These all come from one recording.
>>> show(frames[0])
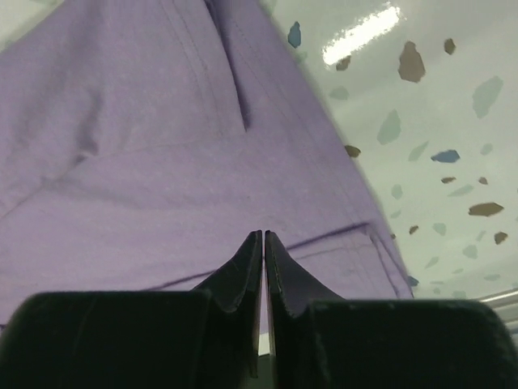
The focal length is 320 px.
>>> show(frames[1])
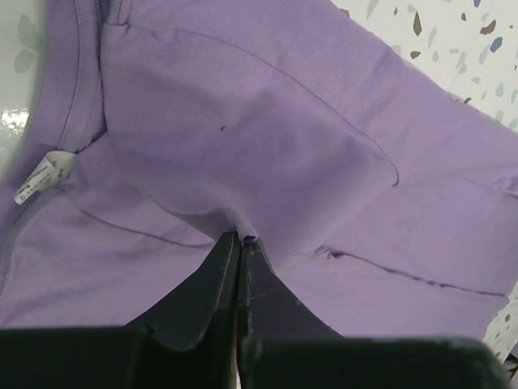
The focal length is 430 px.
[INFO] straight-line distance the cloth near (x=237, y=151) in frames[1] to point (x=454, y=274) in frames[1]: 353mm.
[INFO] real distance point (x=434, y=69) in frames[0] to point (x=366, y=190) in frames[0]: 79mm.
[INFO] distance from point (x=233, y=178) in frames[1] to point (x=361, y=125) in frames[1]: 106mm.
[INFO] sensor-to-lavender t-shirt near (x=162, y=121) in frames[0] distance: 185mm.
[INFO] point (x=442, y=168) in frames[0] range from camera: 194mm.
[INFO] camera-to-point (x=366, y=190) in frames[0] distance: 207mm.
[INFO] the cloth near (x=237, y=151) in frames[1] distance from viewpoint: 272mm.
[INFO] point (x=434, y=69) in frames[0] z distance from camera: 158mm.
